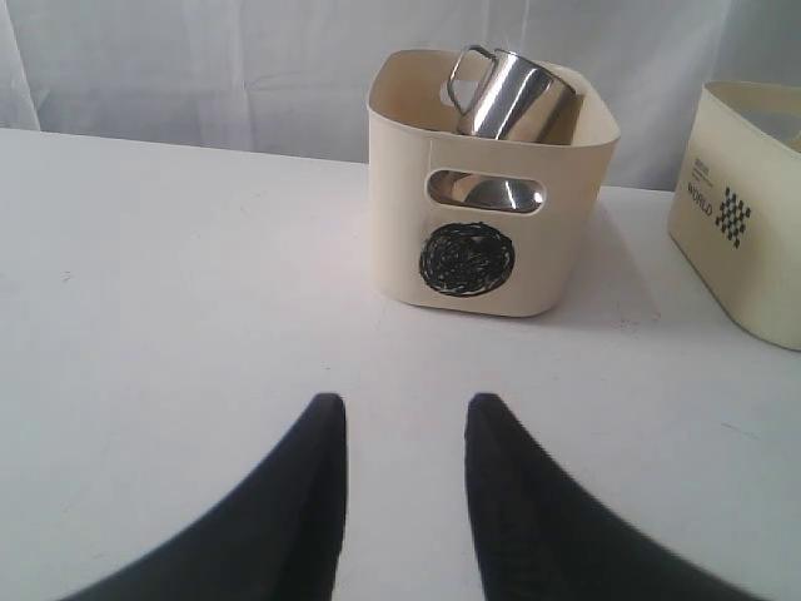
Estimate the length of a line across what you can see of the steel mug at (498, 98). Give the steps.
True size ≈ 10.7 cm
Edge pixels: (449, 75), (552, 123)
Apparent size = √((552 - 449)² + (123 - 75)²) = 114 px
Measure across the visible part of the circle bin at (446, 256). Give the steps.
True size ≈ 15.7 cm
Edge pixels: (369, 170), (595, 198)
Apparent size = √((595 - 369)² + (198 - 170)²) = 228 px
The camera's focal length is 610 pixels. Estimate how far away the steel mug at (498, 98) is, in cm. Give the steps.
Depth = focal length · true size / apparent size = 610 · 10.7 / 114 = 57.3 cm
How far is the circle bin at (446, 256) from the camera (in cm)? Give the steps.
Depth = focal length · true size / apparent size = 610 · 15.7 / 228 = 42.0 cm
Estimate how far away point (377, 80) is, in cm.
48.3
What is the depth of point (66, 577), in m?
0.275
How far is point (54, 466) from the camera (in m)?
0.325
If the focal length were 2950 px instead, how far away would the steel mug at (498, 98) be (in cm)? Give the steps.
Depth = focal length · true size / apparent size = 2950 · 10.7 / 114 = 276.9 cm
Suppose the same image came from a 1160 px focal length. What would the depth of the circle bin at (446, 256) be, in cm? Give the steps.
Depth = focal length · true size / apparent size = 1160 · 15.7 / 228 = 79.9 cm
